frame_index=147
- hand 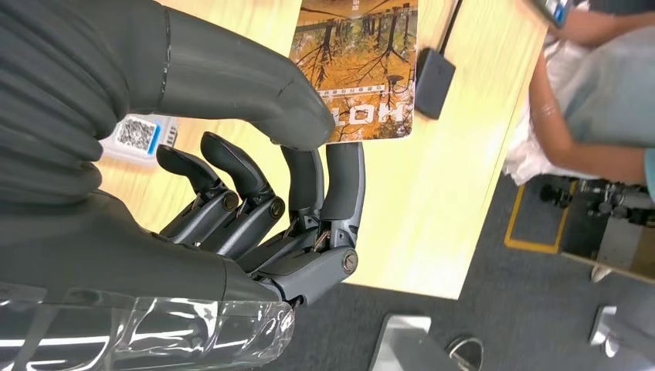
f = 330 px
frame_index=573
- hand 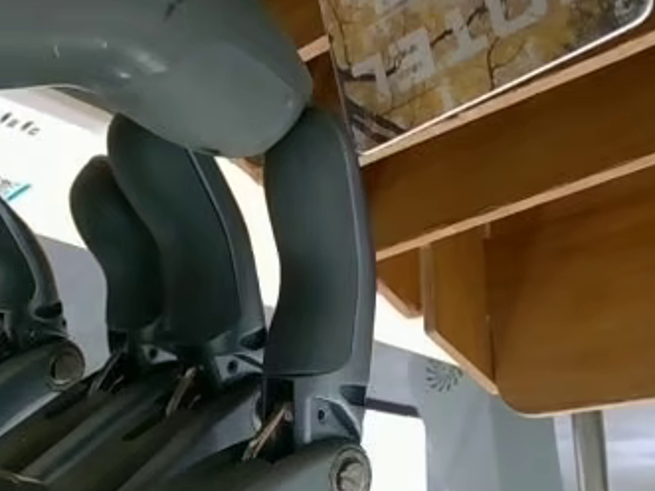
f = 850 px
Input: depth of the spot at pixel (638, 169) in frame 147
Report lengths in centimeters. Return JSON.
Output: {"answer_cm": 64.8}
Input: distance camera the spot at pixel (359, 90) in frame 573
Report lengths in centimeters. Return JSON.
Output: {"answer_cm": 14.4}
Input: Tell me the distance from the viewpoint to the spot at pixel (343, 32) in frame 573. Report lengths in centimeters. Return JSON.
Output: {"answer_cm": 14.6}
